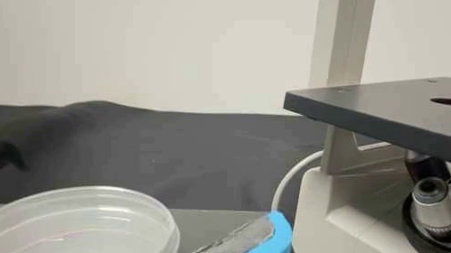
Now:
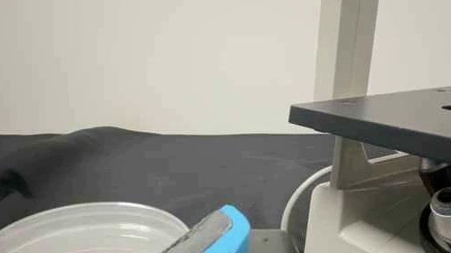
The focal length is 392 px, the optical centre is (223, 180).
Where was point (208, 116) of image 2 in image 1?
[203, 94]
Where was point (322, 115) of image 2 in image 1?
[316, 103]
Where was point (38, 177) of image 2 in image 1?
[32, 150]
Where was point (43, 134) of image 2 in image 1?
[36, 106]
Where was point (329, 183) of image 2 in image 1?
[319, 168]
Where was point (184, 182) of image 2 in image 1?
[178, 161]
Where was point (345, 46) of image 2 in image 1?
[342, 34]
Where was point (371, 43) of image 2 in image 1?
[367, 32]
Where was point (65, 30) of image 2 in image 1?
out of view
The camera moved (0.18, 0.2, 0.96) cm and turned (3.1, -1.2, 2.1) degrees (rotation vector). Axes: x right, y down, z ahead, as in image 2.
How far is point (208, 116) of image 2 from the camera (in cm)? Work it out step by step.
Match in image 1: (203, 94)
Lens distortion: small
Corrected for the turn = (203, 94) rotated by (-3.1, 1.2, -2.1) degrees = (209, 117)
Shift in x = 209 - 208 = 1 px, too small to triangulate
Estimated depth ≈ 121.0 cm
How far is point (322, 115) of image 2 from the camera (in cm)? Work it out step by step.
Match in image 1: (316, 103)
Lens distortion: small
Corrected for the turn = (316, 103) rotated by (-3.1, 1.2, -2.1) degrees = (321, 121)
Shift in y = 121 - 115 = 6 px, too small to triangulate
Estimated depth ≈ 22.5 cm
